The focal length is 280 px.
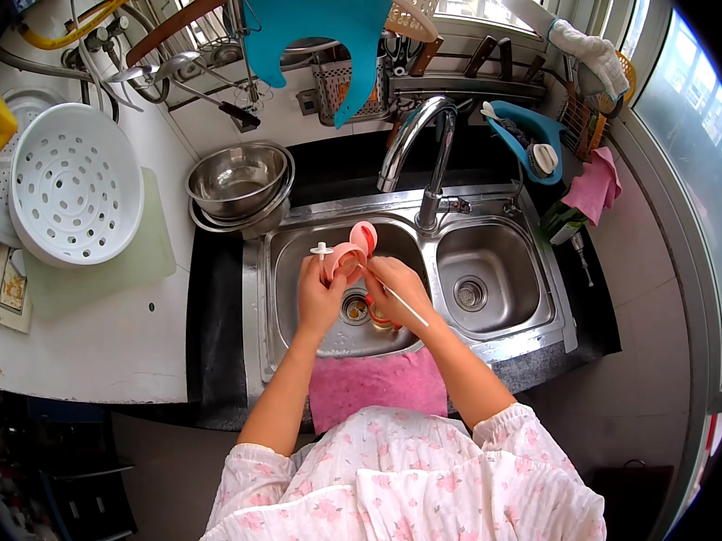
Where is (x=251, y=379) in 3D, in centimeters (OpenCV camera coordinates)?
(-22.9, 23.4, 52.5)

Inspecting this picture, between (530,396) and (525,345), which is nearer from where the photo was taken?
(525,345)

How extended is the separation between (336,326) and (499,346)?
1.413 ft

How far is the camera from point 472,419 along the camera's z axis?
327 mm

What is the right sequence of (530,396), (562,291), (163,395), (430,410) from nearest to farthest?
(163,395)
(430,410)
(562,291)
(530,396)

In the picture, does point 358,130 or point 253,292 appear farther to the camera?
point 358,130

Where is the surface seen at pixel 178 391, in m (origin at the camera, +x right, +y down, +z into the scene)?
(-0.362, 0.247, 0.431)

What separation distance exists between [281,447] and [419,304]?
0.271m

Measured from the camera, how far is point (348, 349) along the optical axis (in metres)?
0.732

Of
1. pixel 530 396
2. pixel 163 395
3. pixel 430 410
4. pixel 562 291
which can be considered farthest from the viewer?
pixel 530 396

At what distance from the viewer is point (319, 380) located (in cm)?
52.5

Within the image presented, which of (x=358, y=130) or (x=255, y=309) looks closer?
(x=255, y=309)

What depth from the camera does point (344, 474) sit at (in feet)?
0.797

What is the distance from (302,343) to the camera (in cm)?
36.1

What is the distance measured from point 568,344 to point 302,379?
0.624 meters

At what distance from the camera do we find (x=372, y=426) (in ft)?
1.195

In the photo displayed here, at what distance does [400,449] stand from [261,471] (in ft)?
0.561

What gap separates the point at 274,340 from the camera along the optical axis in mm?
566

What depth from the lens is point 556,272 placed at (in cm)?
60.0

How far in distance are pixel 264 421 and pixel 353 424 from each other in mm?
126

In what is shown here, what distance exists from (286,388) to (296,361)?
0.040 m

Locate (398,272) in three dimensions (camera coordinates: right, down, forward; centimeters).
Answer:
(5.1, 0.3, 37.8)

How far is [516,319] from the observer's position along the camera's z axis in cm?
69.4
